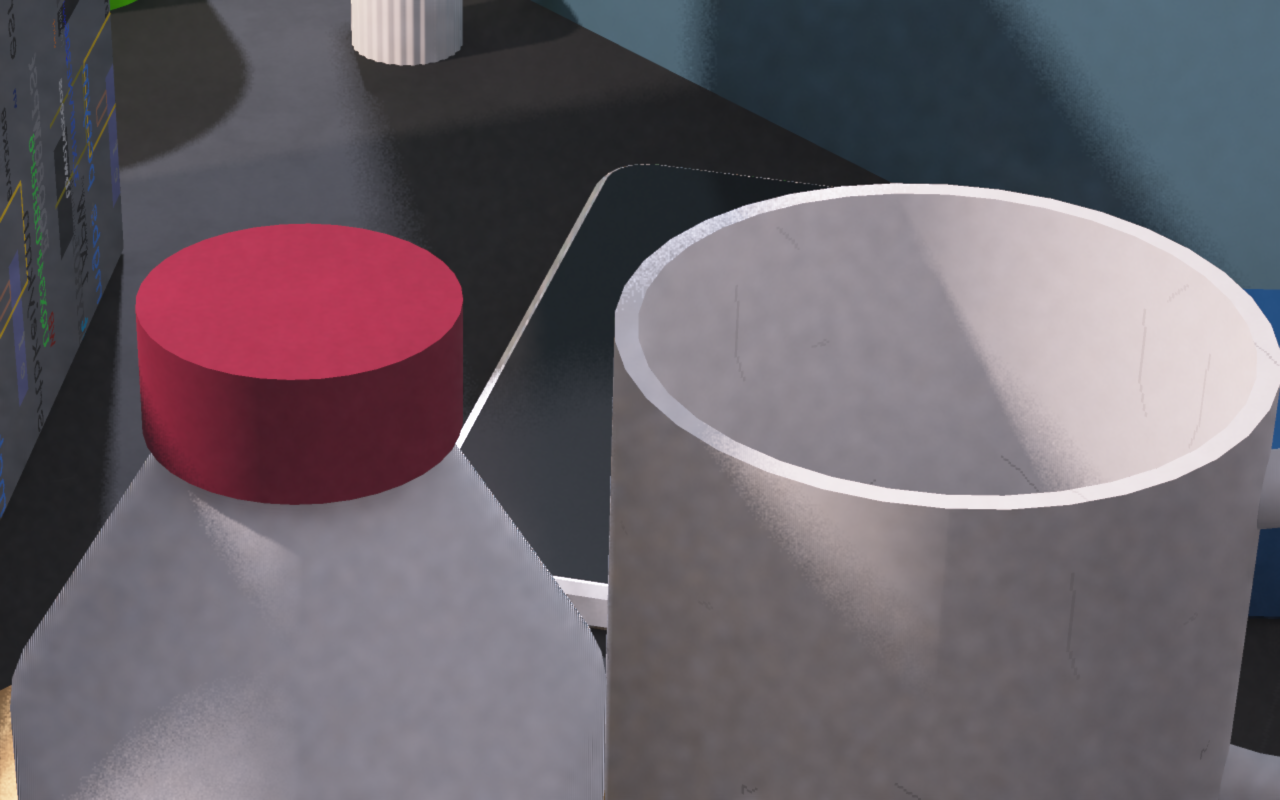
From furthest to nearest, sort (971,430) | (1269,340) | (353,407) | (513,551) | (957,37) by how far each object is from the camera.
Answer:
(957,37), (971,430), (1269,340), (513,551), (353,407)

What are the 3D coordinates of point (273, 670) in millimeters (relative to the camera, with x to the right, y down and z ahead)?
(-33, 25, 308)

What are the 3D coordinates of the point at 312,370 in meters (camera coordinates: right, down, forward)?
(-0.029, -0.003, 0.300)

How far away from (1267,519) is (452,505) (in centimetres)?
14.5

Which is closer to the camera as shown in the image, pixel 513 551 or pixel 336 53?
pixel 513 551

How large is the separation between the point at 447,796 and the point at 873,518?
9.8 centimetres

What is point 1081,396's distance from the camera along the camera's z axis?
47.0 centimetres

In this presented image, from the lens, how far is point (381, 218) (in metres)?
0.63

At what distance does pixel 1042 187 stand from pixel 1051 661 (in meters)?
0.22

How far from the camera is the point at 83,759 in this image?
0.32 m

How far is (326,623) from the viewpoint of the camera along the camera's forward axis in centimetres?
30.8

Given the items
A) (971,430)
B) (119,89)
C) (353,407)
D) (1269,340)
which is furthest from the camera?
(119,89)

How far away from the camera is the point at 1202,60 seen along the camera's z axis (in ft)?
1.89

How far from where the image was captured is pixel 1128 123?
595 millimetres

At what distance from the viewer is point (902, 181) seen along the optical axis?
64.6cm

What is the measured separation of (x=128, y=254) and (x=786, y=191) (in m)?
0.12

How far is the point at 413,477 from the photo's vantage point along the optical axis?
0.31m

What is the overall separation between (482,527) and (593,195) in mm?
308

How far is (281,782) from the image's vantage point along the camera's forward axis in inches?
12.12

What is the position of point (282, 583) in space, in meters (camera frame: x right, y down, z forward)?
(-0.032, 0.017, 0.308)

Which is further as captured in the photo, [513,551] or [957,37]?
[957,37]

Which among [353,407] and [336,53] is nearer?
[353,407]

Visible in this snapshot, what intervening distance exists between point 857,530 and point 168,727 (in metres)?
0.11
